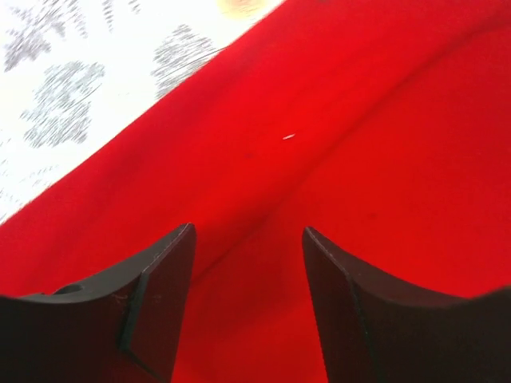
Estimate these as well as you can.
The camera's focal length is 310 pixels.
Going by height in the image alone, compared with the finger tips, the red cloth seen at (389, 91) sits higher.
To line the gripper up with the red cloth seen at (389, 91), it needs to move 8.7 cm right.
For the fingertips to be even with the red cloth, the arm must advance 8.9 cm.
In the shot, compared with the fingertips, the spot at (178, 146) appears higher.
